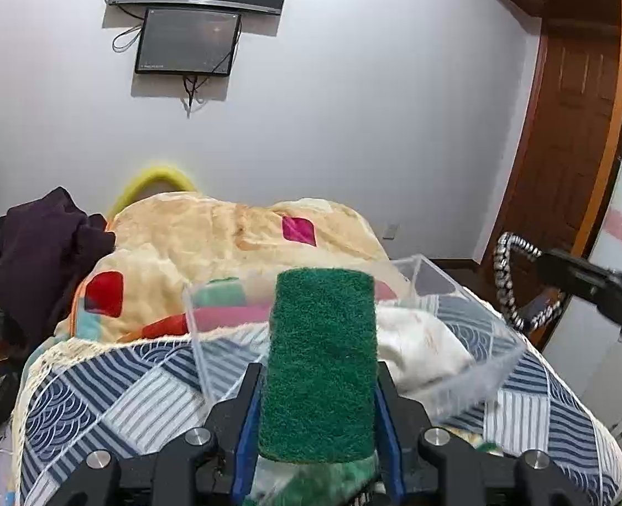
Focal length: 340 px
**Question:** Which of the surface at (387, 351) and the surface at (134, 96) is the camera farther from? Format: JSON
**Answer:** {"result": "surface at (134, 96)"}

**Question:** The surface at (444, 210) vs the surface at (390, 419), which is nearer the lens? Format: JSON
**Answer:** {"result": "surface at (390, 419)"}

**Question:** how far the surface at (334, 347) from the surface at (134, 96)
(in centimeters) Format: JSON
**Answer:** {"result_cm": 149.8}

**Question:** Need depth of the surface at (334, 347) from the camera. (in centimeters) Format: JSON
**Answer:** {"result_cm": 10.0}

